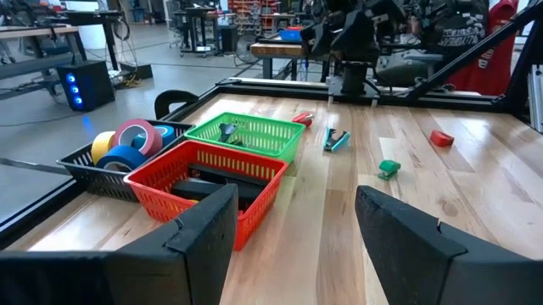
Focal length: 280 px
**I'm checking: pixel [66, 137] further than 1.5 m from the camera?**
Yes.

